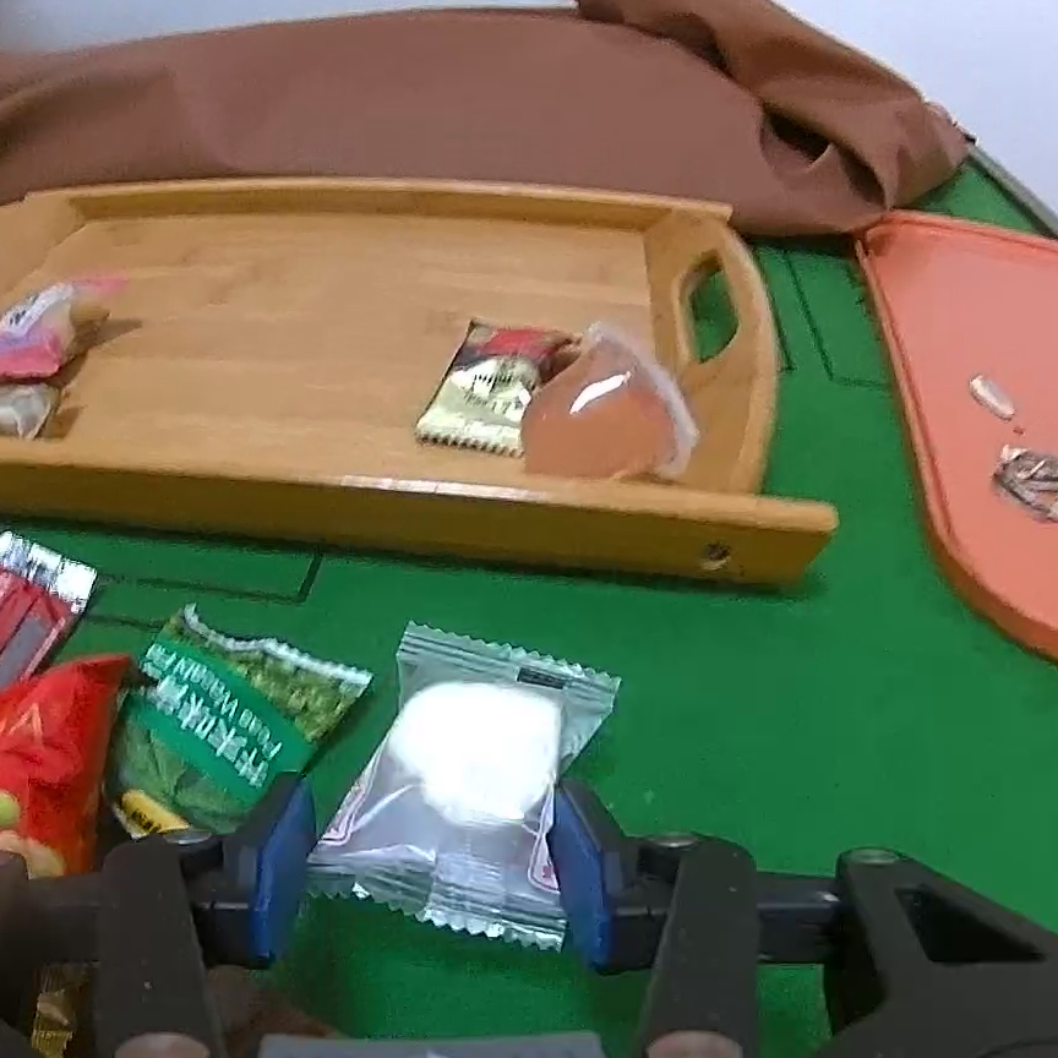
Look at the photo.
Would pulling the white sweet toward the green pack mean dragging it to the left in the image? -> yes
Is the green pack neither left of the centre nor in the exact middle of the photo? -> no
